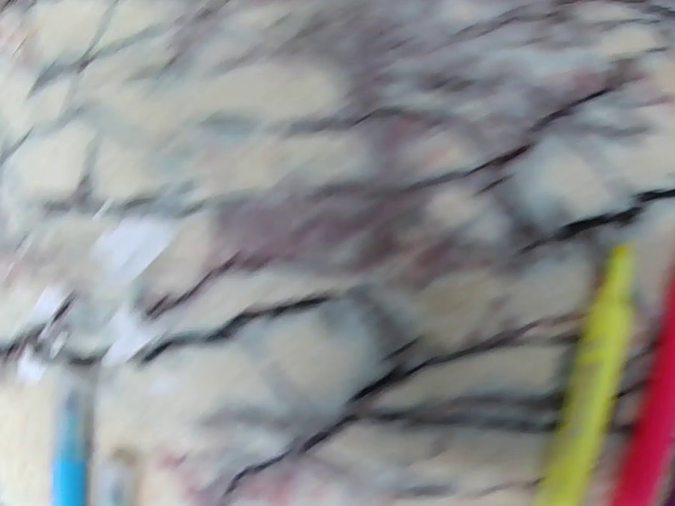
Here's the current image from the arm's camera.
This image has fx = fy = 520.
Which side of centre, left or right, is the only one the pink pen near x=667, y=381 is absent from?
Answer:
Left.
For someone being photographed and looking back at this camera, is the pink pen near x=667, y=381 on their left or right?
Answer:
Left.
